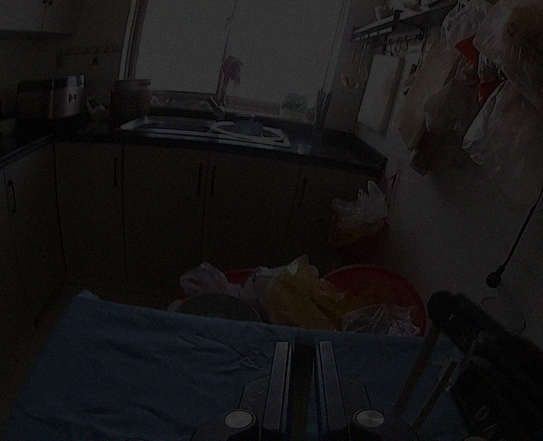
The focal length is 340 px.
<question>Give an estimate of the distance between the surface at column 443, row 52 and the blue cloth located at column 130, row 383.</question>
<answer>1072 mm.</answer>
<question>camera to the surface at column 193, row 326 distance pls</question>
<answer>482 mm.</answer>
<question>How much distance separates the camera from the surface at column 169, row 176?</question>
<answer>1352 mm.</answer>
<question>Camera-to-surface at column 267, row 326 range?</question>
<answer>509 mm.</answer>
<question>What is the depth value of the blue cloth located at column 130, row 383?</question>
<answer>367 mm.</answer>
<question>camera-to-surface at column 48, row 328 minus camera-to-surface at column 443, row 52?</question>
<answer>427 mm.</answer>
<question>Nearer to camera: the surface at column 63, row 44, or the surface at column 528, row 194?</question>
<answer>The surface at column 528, row 194.</answer>
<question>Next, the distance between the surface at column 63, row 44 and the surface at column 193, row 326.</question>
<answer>1953 mm.</answer>
